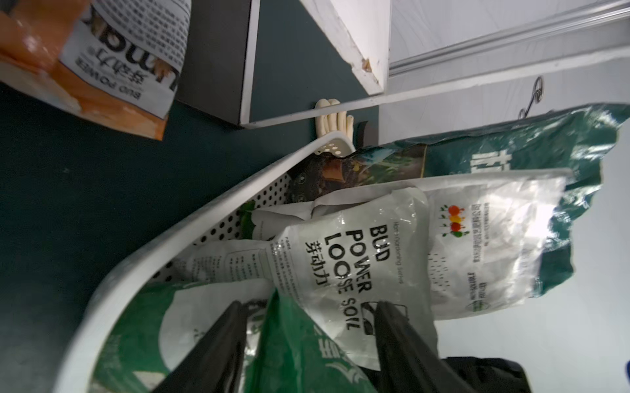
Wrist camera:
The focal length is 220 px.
Q: Please report the left/right offset of the bag near (93, 56) from the gripper. (in inches)
A: 4.2 left
Q: camera image wise should i go up or down to be aiming at the bag near (93, 56)
A: up
Q: Is the bag near (93, 56) still farther away than 4.6 in along the line the tool tip is pointing? Return a boolean.
A: False
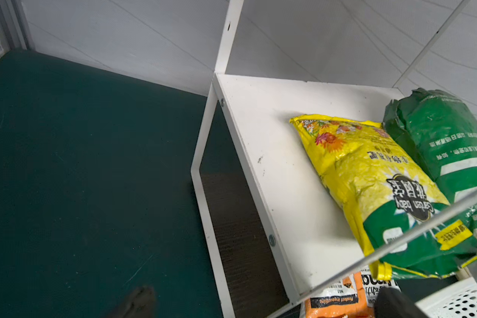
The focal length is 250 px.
Q: Please report the left/right offset of the green bag near (429, 121) from the gripper. (in inches)
A: 6.0 right
Q: Is the yellow bag near (386, 196) still farther away than 6 in along the line the tool tip is pointing? Return a boolean.
A: False
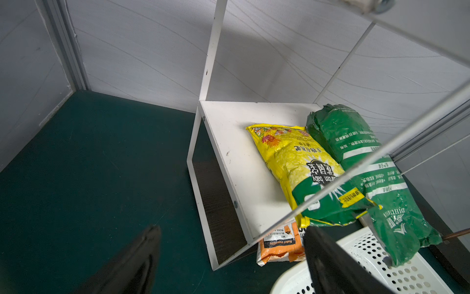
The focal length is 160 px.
Q: Please report the left/right offset of the green bag near (405, 233) from the gripper. (in inches)
A: 8.2 right
Q: Is the yellow bag near (302, 166) still farther away than 7 in along the line the tool tip is pointing? Return a boolean.
A: False
